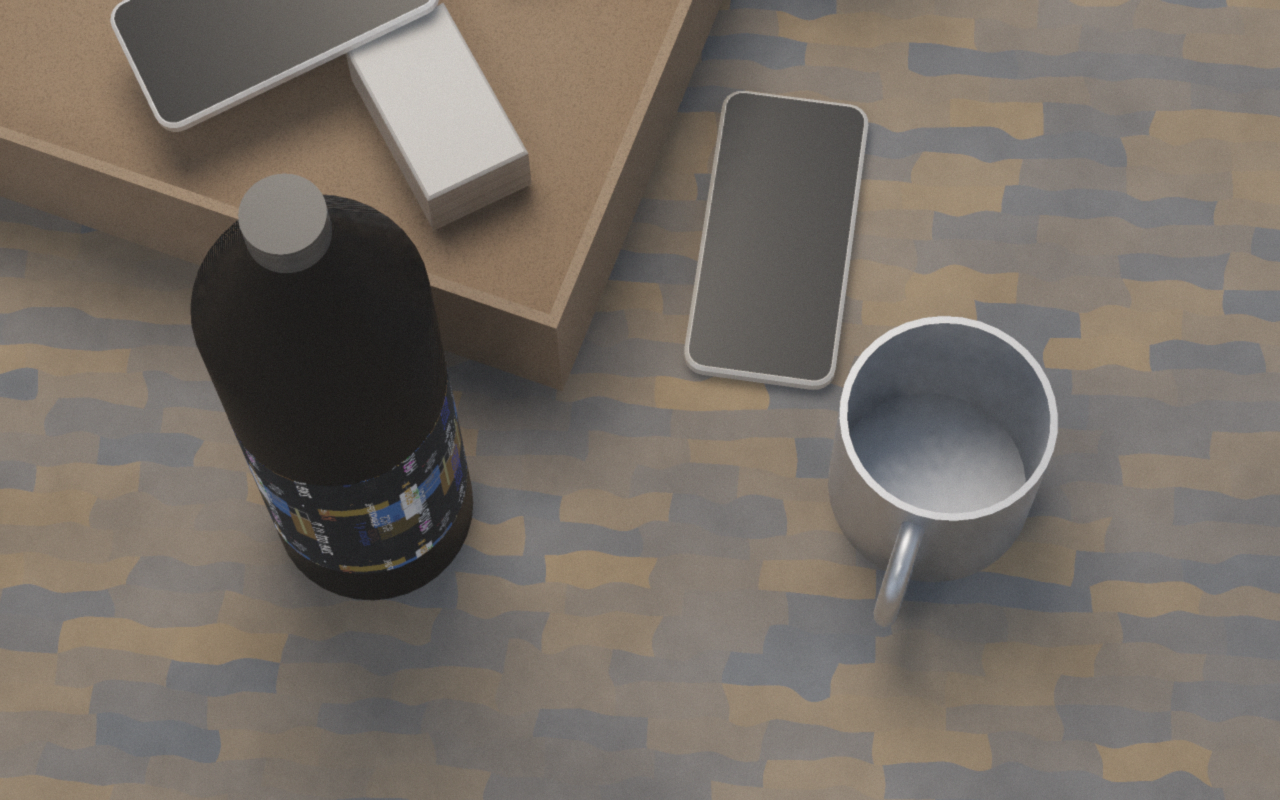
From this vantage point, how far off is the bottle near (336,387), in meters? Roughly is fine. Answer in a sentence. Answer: That's 1.0 m.
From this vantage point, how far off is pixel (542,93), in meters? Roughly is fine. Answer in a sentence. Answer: That's 1.3 m.
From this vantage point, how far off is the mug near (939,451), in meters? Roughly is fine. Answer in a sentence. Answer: That's 1.2 m.
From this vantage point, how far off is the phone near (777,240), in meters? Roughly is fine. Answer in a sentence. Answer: That's 1.2 m.
